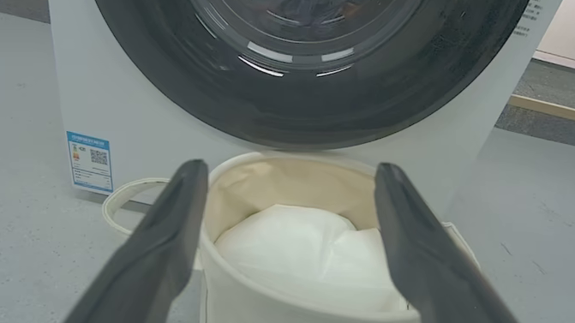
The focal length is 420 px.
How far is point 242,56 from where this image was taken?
0.51 m

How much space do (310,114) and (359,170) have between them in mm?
128

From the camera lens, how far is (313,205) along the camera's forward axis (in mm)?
627

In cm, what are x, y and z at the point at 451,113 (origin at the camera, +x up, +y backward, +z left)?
(6.3, -53.7, -21.6)

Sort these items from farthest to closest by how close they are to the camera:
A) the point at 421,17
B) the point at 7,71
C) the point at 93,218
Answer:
the point at 7,71 → the point at 93,218 → the point at 421,17

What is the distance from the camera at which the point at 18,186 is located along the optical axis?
720 mm

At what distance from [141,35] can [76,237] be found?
351 millimetres

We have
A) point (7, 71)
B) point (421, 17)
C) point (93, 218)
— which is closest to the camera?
point (421, 17)

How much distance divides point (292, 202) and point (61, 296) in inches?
13.27

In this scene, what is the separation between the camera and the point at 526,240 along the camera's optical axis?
2.744ft

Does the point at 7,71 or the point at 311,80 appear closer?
the point at 311,80

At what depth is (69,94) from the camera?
1.920ft

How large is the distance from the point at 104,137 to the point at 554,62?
1.44m

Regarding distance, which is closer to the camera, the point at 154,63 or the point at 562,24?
the point at 154,63

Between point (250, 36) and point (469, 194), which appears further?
point (469, 194)

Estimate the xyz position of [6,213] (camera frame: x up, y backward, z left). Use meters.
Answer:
(-0.082, -0.672, 0.442)

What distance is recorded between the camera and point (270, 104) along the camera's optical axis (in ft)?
1.71

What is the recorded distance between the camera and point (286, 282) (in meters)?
0.52

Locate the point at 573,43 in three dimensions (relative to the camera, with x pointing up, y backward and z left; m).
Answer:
(0.405, -1.347, -0.988)

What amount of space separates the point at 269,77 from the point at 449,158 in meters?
0.28

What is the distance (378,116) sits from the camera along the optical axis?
50.4 centimetres

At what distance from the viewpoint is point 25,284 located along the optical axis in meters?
0.58

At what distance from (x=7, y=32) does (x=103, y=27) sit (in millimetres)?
836
